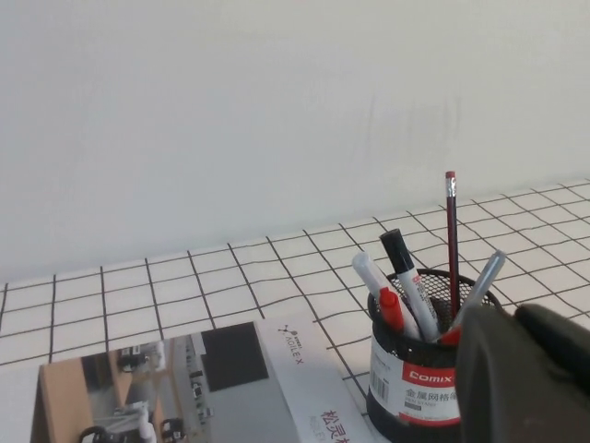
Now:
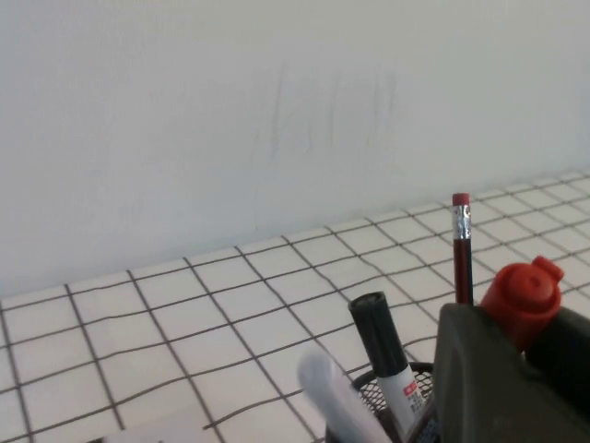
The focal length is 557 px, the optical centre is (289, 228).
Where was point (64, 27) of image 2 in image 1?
[233, 81]
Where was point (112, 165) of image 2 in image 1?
[257, 165]
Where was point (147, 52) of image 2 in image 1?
[281, 92]
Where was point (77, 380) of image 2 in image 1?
[238, 293]
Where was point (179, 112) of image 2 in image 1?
[300, 129]
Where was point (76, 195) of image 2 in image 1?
[235, 184]
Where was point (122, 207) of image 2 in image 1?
[263, 193]
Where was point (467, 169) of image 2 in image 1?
[529, 167]
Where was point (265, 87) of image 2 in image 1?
[359, 110]
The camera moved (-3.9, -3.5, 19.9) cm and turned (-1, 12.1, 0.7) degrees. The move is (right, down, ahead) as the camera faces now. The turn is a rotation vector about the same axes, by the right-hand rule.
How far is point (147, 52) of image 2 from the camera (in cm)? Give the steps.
Match in image 1: (281, 92)
Lens distortion: small
Without the rotation = (281, 92) rotated by (1, -12.1, -0.7) degrees = (159, 79)
Shift in y = 79 - 52 = 27 px
Pixels from centre = 79 - 228 = -149 px
Depth = (focal length × move down - pixels from centre × move ahead) / shift = (557 × (-3.5) - (-149) × 19.9) / 27 = (-1949.5 - (-2965.1)) / 27 = 1015.6 / 27 = 37.6 cm
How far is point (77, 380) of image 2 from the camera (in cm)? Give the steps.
Match in image 1: (238, 293)
Lens distortion: small
Without the rotation = (238, 293) rotated by (1, -12.1, -0.7) degrees = (116, 287)
Shift in y = 287 - 380 = -93 px
Pixels from centre = 287 - 228 = 59 px
Depth = (focal length × move down - pixels from centre × move ahead) / shift = (557 × (-3.5) - 59 × 19.9) / (-93) = (-1949.5 - 1174.1) / (-93) = -3123.6 / (-93) = 33.6 cm
